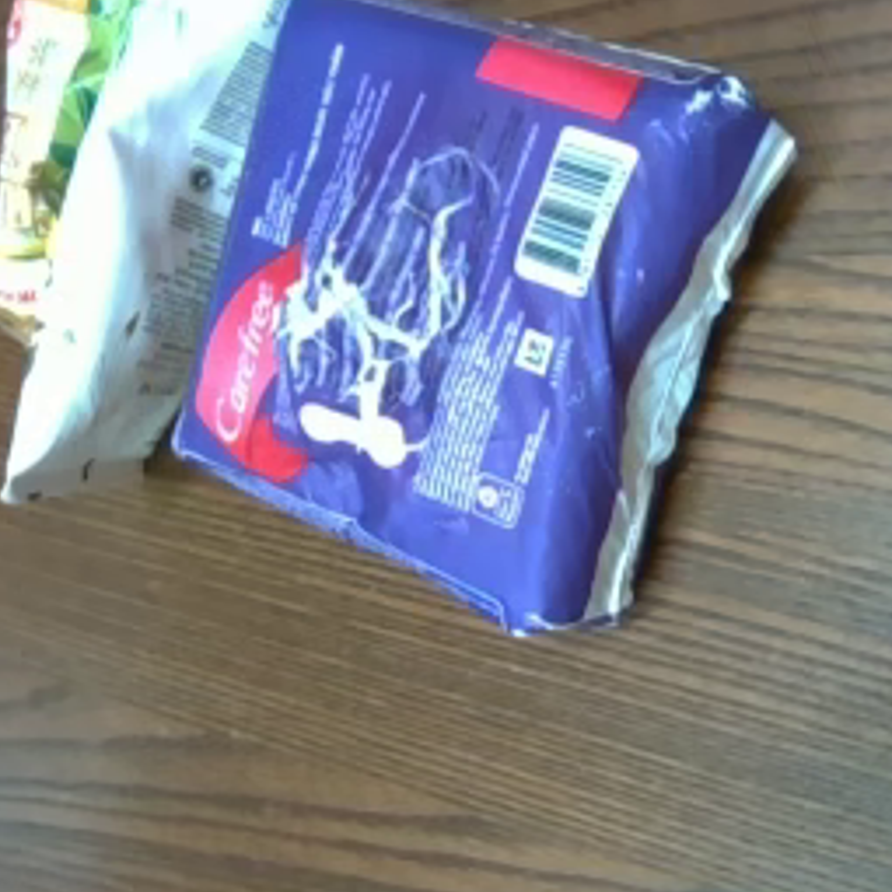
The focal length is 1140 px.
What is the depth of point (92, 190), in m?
0.317
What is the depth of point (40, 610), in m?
0.417
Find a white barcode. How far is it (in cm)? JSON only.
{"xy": [568, 215], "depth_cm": 24.2}
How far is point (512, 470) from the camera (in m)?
0.254
